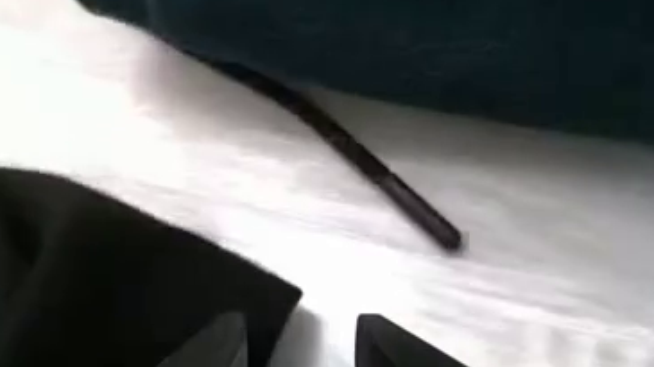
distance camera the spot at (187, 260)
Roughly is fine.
Approx. 131 mm.

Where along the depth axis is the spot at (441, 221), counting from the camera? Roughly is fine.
Approx. 139 mm.

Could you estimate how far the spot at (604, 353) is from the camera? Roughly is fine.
Approx. 126 mm.

